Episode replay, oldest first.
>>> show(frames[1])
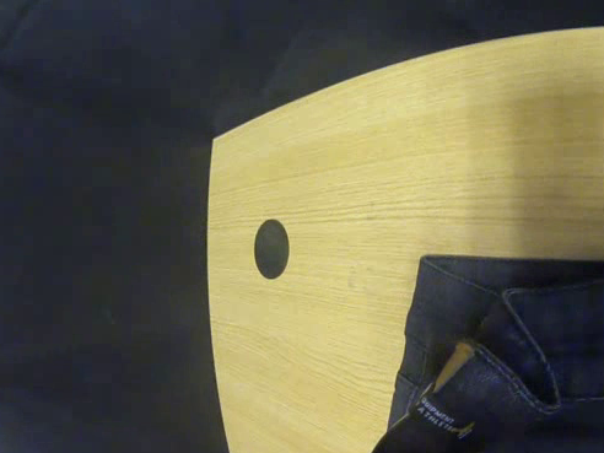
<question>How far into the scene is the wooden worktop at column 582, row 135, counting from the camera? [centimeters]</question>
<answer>17.1 cm</answer>
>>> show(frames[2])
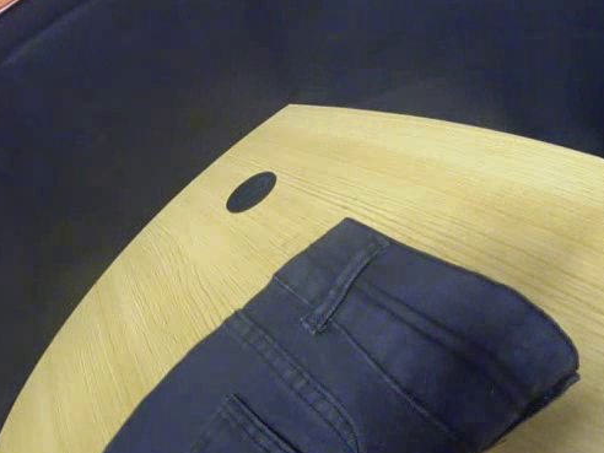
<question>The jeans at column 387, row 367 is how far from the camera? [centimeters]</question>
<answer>16.1 cm</answer>
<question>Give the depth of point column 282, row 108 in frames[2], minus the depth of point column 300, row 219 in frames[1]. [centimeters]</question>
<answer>18.0 cm</answer>
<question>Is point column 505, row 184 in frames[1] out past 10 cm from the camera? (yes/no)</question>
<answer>Yes</answer>
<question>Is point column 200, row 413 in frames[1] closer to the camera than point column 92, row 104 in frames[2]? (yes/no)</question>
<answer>No</answer>
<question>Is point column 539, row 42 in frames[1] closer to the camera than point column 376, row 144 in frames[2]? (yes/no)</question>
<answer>Yes</answer>
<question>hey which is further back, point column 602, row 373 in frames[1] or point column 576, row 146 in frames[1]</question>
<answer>Point column 576, row 146 in frames[1]</answer>
